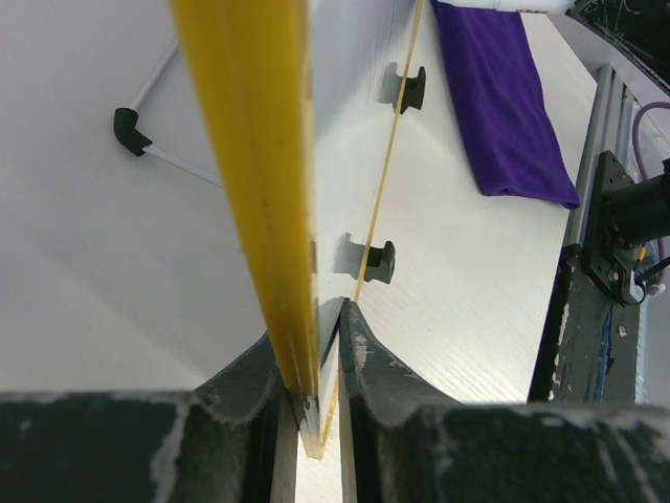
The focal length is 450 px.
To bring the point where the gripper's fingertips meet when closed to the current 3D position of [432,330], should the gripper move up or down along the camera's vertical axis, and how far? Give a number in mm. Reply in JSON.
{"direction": "down", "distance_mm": 35}

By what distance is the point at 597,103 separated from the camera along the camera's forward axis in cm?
60.2

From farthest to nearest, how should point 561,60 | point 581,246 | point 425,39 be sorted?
point 561,60
point 581,246
point 425,39

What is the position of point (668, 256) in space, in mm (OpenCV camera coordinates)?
(392, 6, 536)

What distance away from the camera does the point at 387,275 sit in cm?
27.3

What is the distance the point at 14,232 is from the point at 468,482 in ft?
0.71

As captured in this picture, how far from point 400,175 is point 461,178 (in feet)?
0.23

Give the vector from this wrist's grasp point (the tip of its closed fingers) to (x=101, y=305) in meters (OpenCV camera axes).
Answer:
(-0.100, 0.005, 0.051)

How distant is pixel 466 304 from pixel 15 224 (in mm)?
282

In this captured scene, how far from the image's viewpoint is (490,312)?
350 mm

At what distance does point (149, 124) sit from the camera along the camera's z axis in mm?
238

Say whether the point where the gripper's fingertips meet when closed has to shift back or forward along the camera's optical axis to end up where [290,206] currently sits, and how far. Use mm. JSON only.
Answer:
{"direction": "back", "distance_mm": 95}

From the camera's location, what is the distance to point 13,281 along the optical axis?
0.602ft

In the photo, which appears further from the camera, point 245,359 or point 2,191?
point 2,191

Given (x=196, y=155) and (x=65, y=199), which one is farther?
(x=196, y=155)

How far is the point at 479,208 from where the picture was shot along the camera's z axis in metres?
0.38

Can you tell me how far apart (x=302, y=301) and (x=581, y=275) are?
443 mm

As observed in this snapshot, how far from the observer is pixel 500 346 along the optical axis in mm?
345

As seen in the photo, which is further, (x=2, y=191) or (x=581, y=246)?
(x=581, y=246)

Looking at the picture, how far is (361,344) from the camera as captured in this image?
0.331ft

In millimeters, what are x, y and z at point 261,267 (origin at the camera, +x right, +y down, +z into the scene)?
(-10, 2, 62)

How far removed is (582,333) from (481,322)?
137 millimetres

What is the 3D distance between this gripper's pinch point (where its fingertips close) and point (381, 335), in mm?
143

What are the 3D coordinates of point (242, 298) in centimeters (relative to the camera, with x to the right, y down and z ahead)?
(-4.9, 2.5, 23.9)

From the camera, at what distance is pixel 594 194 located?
0.49 meters

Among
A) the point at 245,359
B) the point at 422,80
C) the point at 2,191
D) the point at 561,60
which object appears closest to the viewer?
the point at 245,359

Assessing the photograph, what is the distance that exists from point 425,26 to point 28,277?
1.246 feet
